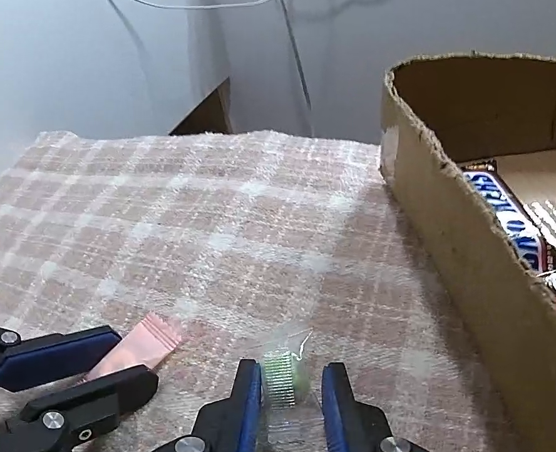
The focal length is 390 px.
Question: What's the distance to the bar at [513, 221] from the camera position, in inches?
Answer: ~4.8 inches

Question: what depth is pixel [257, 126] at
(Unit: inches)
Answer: ~28.4 inches

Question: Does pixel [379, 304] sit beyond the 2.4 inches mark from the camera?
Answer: yes

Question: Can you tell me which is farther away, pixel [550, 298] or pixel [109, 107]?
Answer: pixel [109, 107]

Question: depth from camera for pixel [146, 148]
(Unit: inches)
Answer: ~9.9 inches

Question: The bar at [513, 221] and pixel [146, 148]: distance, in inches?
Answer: ~8.8 inches

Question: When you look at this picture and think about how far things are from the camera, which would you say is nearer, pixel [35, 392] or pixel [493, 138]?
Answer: pixel [35, 392]

